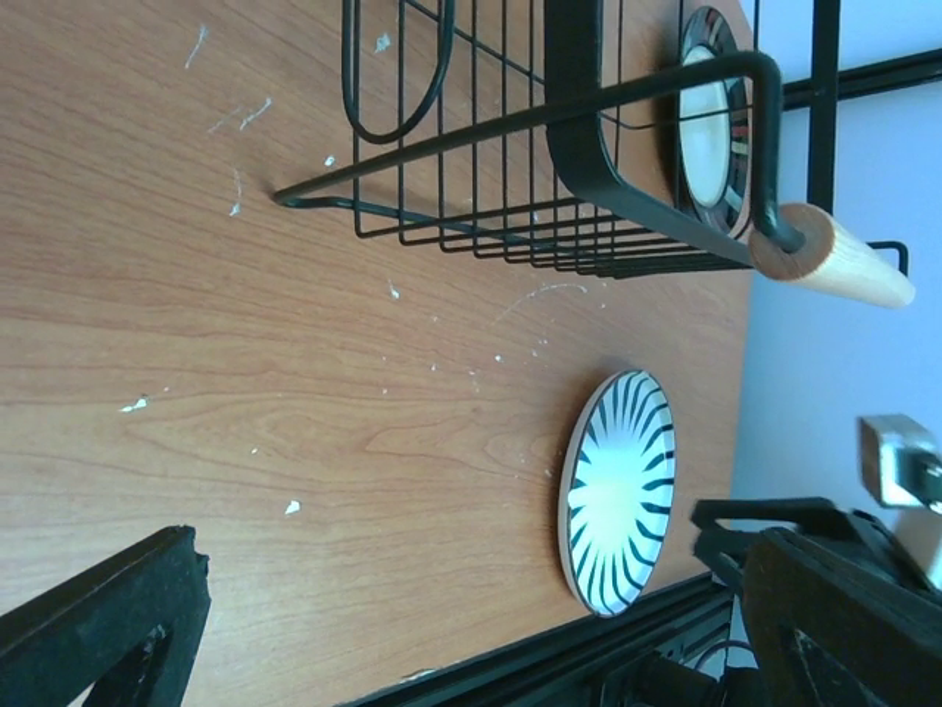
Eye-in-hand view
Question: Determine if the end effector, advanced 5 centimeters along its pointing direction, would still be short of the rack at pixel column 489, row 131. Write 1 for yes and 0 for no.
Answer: 1

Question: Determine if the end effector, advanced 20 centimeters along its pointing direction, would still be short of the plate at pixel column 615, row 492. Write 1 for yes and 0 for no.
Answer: 1

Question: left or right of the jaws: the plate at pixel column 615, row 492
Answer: Right.

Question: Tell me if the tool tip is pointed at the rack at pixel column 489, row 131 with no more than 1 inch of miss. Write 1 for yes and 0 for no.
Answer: 0

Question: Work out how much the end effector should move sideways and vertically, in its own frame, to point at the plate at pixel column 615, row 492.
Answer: Right: 12.2 centimeters / down: 24.0 centimeters.

